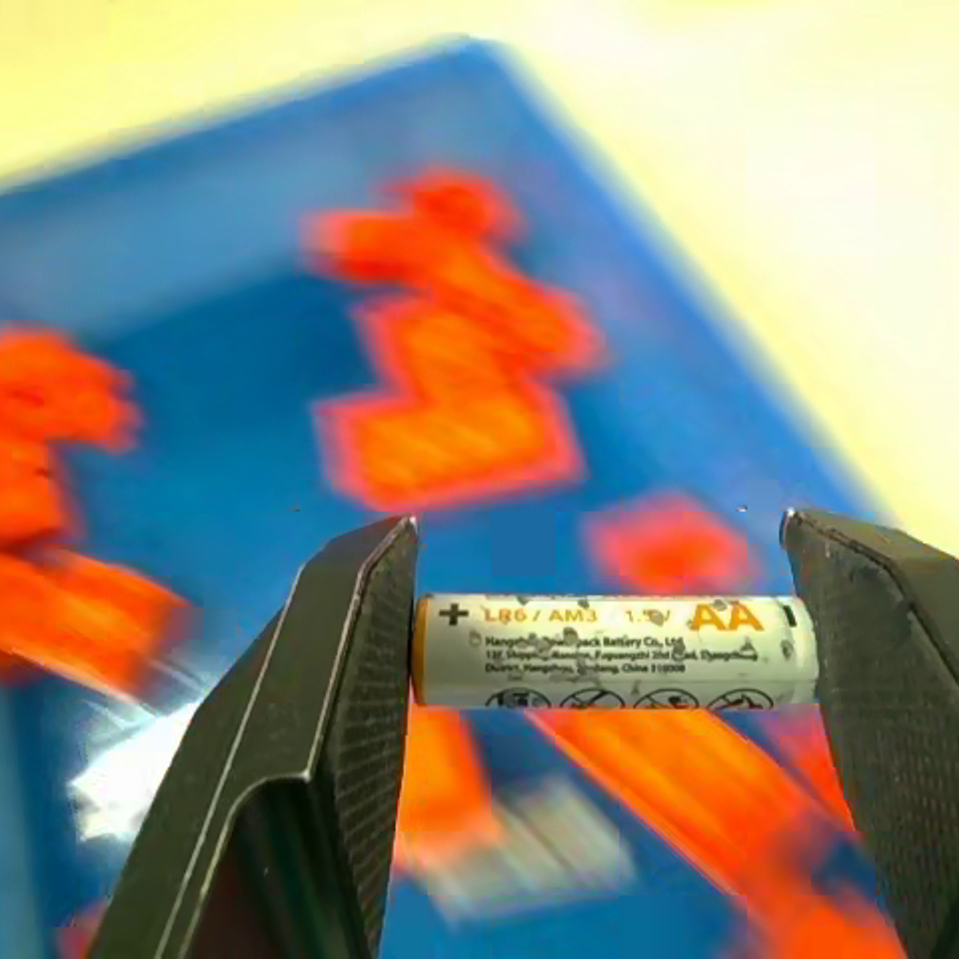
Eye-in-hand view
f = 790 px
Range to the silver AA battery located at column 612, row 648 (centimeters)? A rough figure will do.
9 cm
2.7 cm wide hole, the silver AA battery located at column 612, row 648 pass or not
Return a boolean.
true
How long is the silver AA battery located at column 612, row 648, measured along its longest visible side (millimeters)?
46 mm
